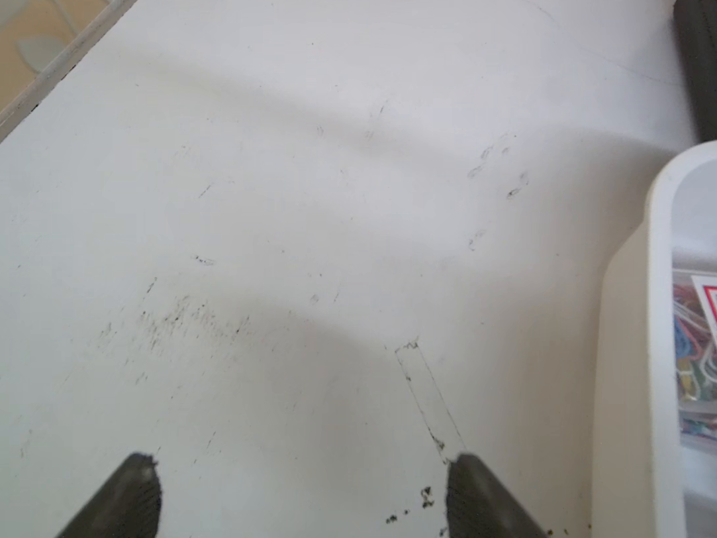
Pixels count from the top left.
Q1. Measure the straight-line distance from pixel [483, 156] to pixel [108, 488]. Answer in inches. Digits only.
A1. 10

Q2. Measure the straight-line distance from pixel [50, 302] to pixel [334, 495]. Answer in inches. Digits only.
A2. 7

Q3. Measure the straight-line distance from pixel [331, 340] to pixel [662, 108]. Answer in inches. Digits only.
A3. 10

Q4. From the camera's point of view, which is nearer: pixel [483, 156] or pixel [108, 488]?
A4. pixel [108, 488]

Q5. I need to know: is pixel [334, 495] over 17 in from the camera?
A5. Nope

